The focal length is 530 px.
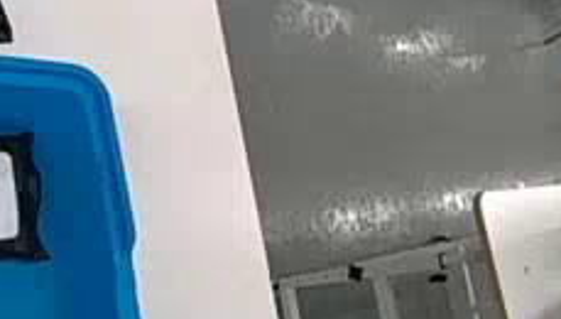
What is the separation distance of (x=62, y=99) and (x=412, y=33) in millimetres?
2448

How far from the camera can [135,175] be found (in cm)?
43.3

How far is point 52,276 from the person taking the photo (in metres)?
0.36

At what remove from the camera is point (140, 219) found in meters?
0.43

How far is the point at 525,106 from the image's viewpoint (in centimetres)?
336.0

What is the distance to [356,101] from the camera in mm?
2141

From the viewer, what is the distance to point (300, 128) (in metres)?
1.87

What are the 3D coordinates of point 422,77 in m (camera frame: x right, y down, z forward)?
(0.633, -0.371, 2.567)

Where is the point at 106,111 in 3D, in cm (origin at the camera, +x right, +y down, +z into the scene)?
(-11.4, -3.1, 33.6)

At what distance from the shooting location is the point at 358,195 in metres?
2.01

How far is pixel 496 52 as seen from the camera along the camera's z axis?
3238mm

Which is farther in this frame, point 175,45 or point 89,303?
point 175,45

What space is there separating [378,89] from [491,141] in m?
0.95

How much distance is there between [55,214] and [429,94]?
7.854 ft

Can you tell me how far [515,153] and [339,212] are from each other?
1.62 m

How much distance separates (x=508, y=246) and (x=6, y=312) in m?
0.94

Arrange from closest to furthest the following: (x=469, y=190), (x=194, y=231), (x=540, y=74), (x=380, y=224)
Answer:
(x=194, y=231)
(x=380, y=224)
(x=469, y=190)
(x=540, y=74)

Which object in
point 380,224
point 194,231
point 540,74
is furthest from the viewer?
point 540,74

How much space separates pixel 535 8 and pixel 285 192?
295.4 centimetres

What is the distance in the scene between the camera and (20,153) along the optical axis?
1.123ft

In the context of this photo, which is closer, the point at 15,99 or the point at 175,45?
the point at 15,99

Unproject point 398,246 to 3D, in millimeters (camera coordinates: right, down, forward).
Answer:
(442, 339, 2114)

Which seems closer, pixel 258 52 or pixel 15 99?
pixel 15 99
